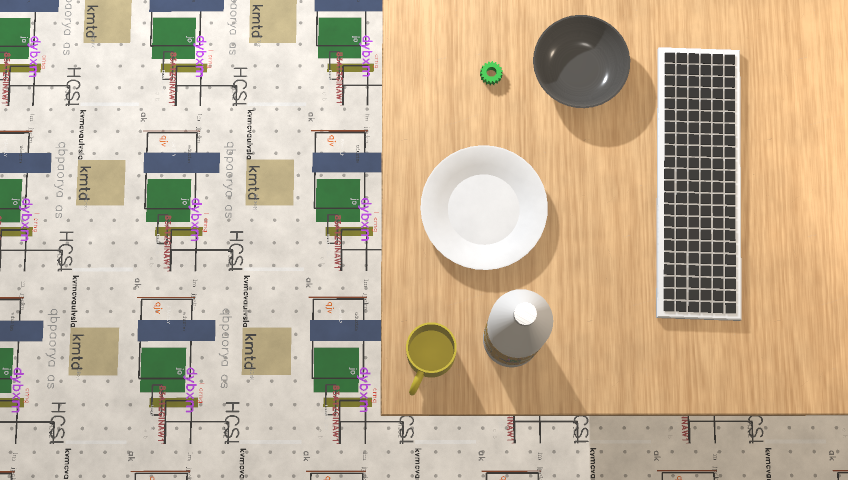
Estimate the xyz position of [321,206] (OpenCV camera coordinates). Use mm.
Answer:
(-217, -71, 2927)

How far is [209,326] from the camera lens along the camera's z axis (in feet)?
9.455

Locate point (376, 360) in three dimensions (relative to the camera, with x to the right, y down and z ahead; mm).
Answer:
(-98, 250, 2869)

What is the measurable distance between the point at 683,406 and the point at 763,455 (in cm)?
79.3

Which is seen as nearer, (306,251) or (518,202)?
(518,202)

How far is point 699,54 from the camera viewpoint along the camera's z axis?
2.207m

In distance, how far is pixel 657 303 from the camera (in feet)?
7.014

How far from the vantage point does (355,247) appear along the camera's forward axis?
2.911 metres

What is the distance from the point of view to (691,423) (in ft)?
9.333

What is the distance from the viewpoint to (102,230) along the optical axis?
291.9cm

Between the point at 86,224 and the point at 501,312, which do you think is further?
the point at 86,224

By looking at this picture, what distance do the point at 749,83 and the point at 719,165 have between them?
151 millimetres

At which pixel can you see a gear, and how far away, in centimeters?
(494, 68), 220.4 centimeters

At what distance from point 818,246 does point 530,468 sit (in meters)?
0.899

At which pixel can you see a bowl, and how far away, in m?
[581, 61], 2.216 m

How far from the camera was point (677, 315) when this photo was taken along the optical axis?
2.133 m

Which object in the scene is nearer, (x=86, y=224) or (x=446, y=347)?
(x=446, y=347)

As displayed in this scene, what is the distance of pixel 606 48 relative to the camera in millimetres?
2210

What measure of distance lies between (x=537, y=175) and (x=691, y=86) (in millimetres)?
287
